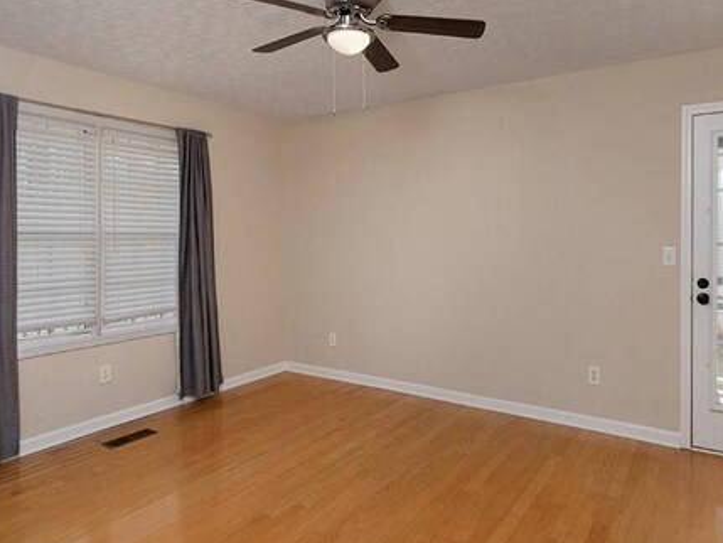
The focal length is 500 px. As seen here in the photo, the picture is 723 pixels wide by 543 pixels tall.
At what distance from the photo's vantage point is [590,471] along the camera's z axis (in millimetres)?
2964

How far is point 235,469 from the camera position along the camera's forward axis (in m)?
3.13

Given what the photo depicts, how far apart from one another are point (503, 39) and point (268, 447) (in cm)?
297

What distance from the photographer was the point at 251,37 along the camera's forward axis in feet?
9.48

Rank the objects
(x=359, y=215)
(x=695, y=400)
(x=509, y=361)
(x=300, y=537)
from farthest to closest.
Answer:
(x=359, y=215), (x=509, y=361), (x=695, y=400), (x=300, y=537)

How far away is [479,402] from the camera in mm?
4077

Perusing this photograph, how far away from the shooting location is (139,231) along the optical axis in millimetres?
4000

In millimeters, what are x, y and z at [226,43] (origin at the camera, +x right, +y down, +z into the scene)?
(-807, -1382, 2978)

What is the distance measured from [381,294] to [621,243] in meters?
2.07

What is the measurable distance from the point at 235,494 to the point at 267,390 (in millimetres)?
1836

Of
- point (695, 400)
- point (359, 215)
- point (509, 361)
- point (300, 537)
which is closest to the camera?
point (300, 537)

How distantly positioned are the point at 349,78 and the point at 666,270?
2582 millimetres

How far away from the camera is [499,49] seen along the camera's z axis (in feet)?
9.87

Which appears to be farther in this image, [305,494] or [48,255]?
[48,255]

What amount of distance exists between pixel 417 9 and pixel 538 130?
161 centimetres

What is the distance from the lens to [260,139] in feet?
16.0

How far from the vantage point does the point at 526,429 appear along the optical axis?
11.9 feet

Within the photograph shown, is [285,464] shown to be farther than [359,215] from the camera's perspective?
No

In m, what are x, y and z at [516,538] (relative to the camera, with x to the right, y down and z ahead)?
(0.72, 1.22, 2.36)

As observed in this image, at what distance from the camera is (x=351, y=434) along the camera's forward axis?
3.61m

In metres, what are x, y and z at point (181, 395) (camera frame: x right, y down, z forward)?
(-1.46, 1.00, 4.27)

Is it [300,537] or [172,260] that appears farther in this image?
[172,260]

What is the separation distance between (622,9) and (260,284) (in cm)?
376
